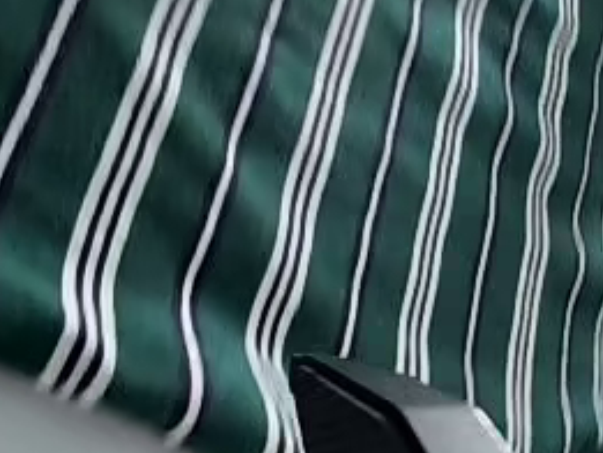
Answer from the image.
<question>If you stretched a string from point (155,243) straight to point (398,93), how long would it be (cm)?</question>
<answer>About 8.6 cm, straight-line.</answer>
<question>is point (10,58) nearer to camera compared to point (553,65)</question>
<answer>Yes</answer>
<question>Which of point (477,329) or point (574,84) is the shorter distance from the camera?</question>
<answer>Point (477,329) is in front.</answer>
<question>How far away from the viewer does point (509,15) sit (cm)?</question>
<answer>The camera is 23.6 cm from point (509,15).</answer>
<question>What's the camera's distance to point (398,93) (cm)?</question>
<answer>Roughly 18.8 cm from the viewpoint.</answer>
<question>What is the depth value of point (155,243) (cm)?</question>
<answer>The depth is 12.5 cm.</answer>
